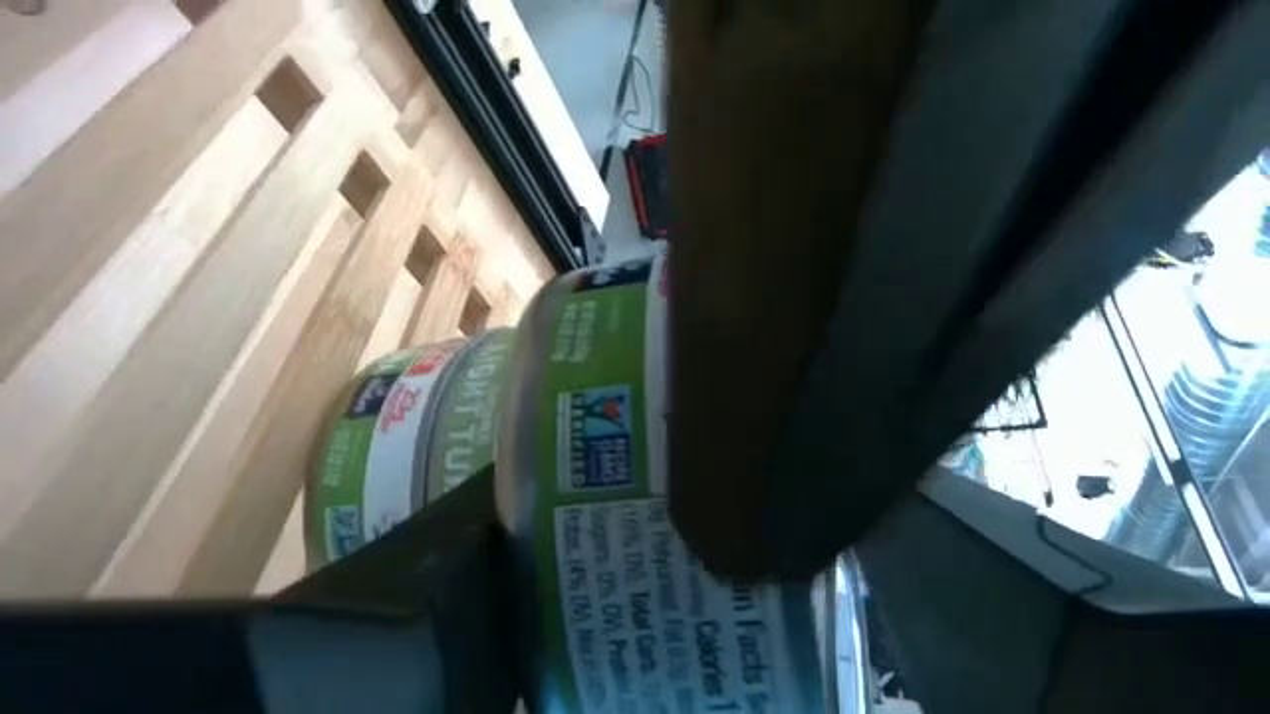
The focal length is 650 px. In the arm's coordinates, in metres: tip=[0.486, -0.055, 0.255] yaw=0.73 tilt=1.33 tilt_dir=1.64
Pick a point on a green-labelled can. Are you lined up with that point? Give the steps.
Green-labelled can: at (604, 476)
Going straight down, the gripper lands at: (309, 518)
Offset right in the picture: about -0.040 m (measured in the arm's xy plane; from this camera angle, the point appears right of the landing spot)
Offset up in the picture: about -0.014 m (measured in the arm's xy plane; from this camera angle, the point appears above the landing spot)
Picture right, in the arm's axes = (cos(yaw), sin(yaw)) = (cos(0.73), sin(0.73)) = (0.745, 0.667)
Picture up, in the arm's axes = (-sin(yaw), cos(yaw)) = (-0.667, 0.745)
Move = offset right * picture right + offset up * picture up = -0.040 * (0.745, 0.667) + (-0.014) * (-0.667, 0.745) = (-0.020, -0.037) m
Goal = tip + move = (0.486, -0.055) + (-0.020, -0.037) = (0.466, -0.092) m
Length of the move = sqrt((-0.020)^2 + (-0.037)^2) = 0.042 m
Lined up (within 0.02 m)? 0.042 >= 0.02, so no
